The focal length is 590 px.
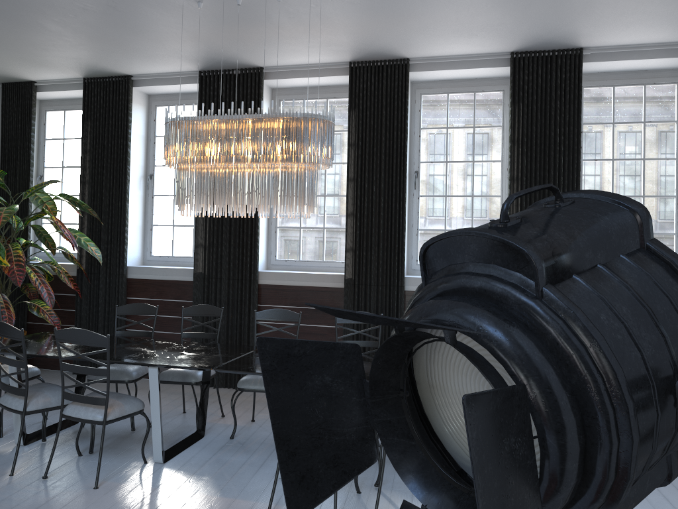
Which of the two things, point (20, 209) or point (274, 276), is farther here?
point (20, 209)

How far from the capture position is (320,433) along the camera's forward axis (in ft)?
2.12

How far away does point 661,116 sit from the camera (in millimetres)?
5437

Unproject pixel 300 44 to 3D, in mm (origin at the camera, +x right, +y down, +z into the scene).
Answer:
(-344, -1687, 5301)

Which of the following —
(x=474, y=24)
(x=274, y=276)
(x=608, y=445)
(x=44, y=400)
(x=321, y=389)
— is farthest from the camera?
(x=274, y=276)

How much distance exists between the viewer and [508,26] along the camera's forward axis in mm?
4754

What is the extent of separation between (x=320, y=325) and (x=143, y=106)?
3277 millimetres

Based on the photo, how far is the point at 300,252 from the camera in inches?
248

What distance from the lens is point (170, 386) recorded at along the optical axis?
6.09m

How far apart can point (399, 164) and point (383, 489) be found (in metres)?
3.02

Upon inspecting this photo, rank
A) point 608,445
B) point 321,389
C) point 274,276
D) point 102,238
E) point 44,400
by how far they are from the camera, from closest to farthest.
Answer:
point 608,445, point 321,389, point 44,400, point 274,276, point 102,238

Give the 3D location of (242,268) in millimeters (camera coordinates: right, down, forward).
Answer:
(-1000, 383, 6051)

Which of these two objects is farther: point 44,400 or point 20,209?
point 20,209

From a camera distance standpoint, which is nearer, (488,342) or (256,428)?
(488,342)

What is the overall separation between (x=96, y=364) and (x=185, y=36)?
3660 millimetres

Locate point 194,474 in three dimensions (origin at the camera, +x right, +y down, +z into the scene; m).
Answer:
(-0.93, 1.57, 3.78)

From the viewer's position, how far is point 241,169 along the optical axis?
402cm

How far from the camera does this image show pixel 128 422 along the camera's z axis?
483 centimetres

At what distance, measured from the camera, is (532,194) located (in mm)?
5308

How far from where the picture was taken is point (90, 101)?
656 cm

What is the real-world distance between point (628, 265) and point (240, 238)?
555 cm

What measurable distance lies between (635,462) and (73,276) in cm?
695

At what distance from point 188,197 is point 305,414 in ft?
12.2
